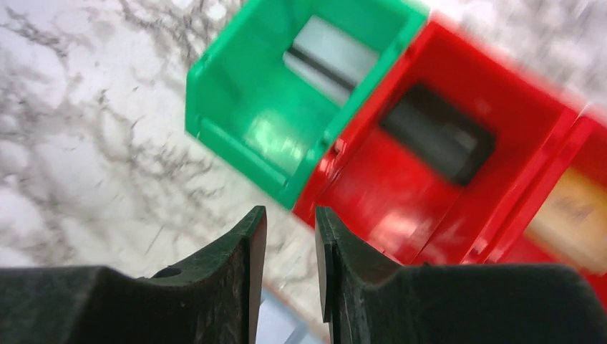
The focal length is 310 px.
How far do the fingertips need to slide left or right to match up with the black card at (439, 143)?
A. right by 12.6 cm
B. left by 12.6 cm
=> A
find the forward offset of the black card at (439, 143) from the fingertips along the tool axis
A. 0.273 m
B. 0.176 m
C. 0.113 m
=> C
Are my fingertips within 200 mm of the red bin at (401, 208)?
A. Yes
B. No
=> A
